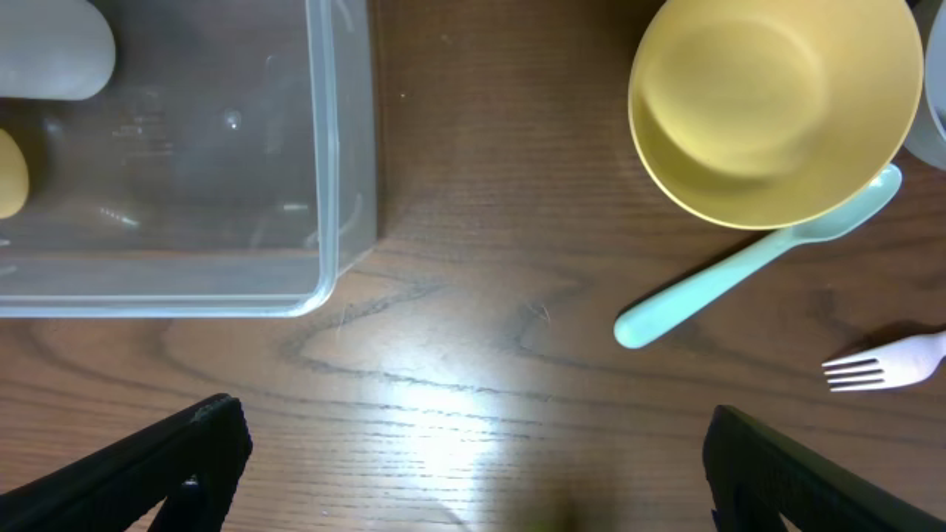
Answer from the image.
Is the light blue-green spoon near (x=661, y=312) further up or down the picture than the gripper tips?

The light blue-green spoon near (x=661, y=312) is further up in the picture.

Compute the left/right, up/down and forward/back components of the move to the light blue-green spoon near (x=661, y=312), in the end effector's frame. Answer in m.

In the end effector's own frame, reaching the light blue-green spoon near (x=661, y=312) takes a move of 0.107 m right, 0.065 m down and 0.162 m forward.

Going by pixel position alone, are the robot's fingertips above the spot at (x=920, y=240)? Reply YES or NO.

NO.

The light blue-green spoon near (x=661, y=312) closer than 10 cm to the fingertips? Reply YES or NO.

NO.

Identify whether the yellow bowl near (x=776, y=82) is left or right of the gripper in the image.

For alignment with the yellow bowl near (x=776, y=82), the direction of travel is right.

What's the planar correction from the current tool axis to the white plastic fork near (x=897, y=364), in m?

Aligning the claw with the white plastic fork near (x=897, y=364) in gripper coordinates takes 0.229 m right and 0.083 m down.

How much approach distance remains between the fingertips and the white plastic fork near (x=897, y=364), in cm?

Projected onto the approach axis, the distance from the fingertips to the white plastic fork near (x=897, y=364) comes to 13.9 cm.

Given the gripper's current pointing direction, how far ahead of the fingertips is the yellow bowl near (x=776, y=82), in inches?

In the pointing direction, the distance still to close between the jaws and the yellow bowl near (x=776, y=82) is 7.4 in.

